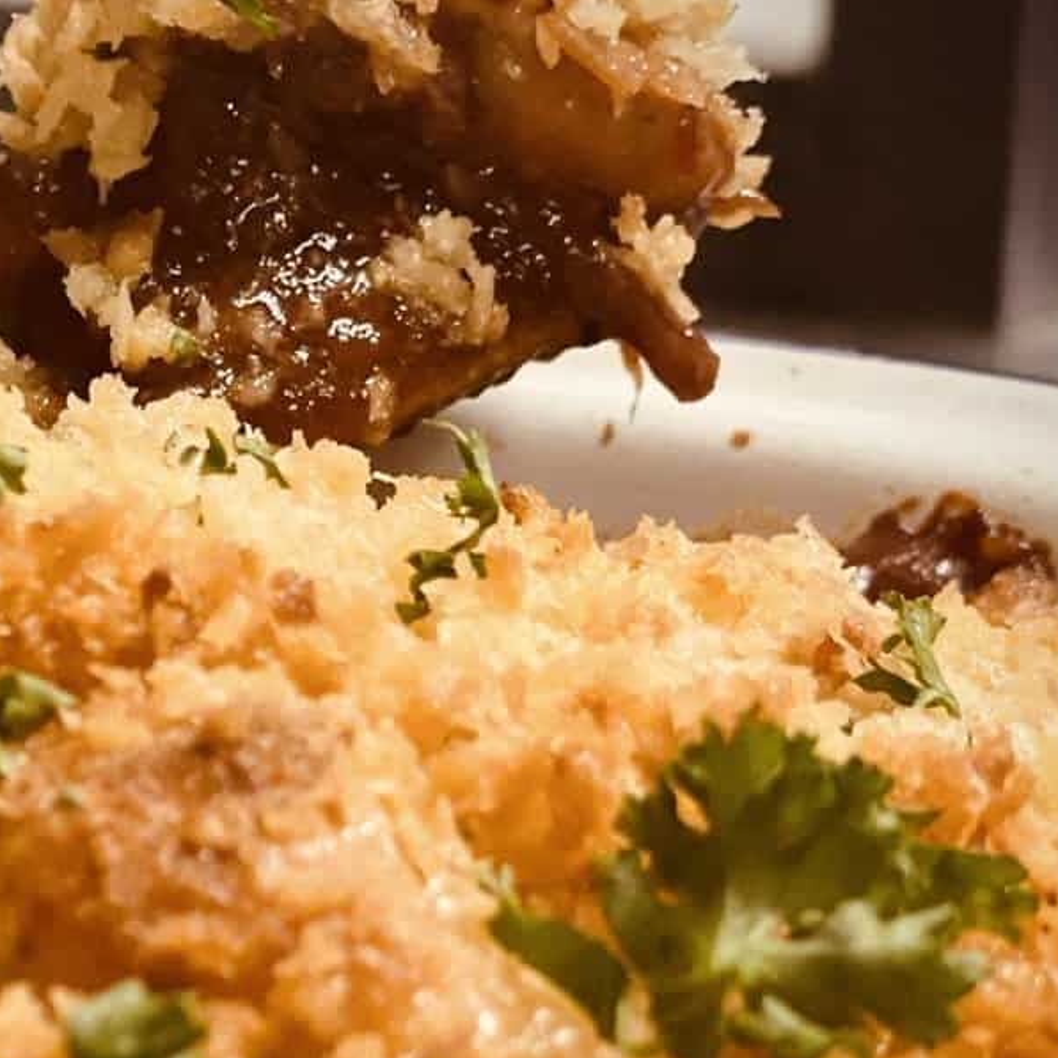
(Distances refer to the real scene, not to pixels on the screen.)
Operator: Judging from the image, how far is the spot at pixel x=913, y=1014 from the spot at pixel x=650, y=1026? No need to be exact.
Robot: about 2 centimetres
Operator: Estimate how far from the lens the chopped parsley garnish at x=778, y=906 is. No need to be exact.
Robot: about 31 centimetres
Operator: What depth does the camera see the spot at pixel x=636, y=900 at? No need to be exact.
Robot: about 31 centimetres
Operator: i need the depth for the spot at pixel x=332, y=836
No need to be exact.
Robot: about 30 centimetres
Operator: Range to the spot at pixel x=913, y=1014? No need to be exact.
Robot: about 30 centimetres
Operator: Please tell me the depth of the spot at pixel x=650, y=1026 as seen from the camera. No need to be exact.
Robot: about 30 centimetres
